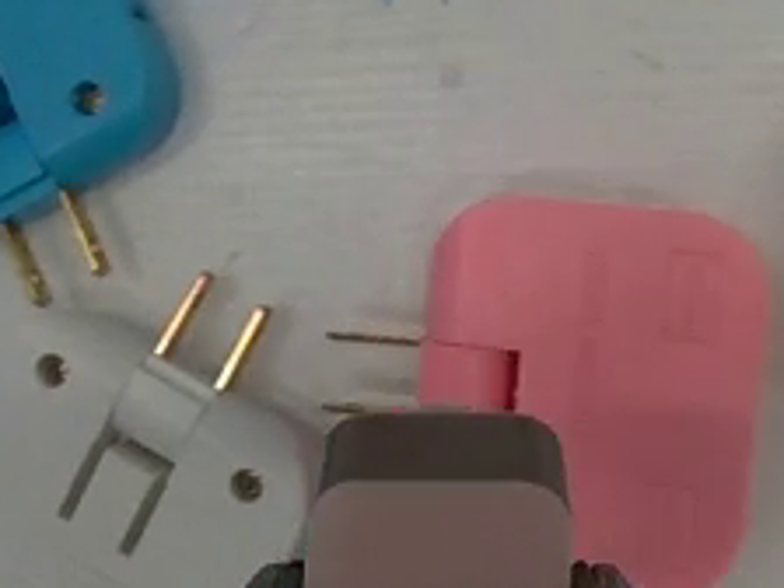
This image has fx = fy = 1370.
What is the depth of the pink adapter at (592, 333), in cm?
22.0
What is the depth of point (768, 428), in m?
0.23
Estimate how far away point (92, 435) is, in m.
0.23
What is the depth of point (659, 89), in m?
0.23
